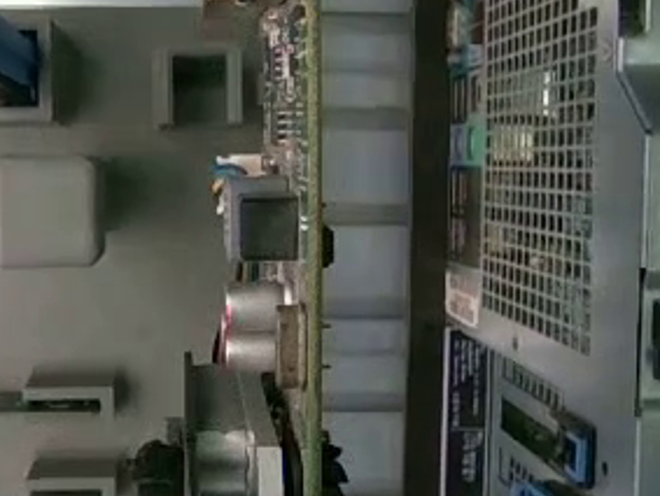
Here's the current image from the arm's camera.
**Which one is closer to the lens, the point at <479, 420> or the point at <633, 26>, in this image?**
The point at <633, 26>

**Hey, which is nearer the camera, the point at <518, 257> or the point at <364, 476>?**
The point at <518, 257>

**Depth to the point at <54, 490>, please. A rough figure will do. Don't use digits.**
Thirty-six centimetres

**How far does the camera sit from the point at <504, 273>? A rough figure will do. Don't use digits.**
Thirty-two centimetres

**How far into the scene is the point at <346, 348>, counting from the camera? A rough figure will do. Don't use digits.**
Thirty-nine centimetres

**Now find how far the point at <504, 273> is from the point at <54, 490>. A rough figure will do. Don't use digits.**
Nineteen centimetres

**What's the spatial distance between the point at <364, 476> and the point at <479, 420>? A rough figure will do. Don't use digits.**
Five centimetres

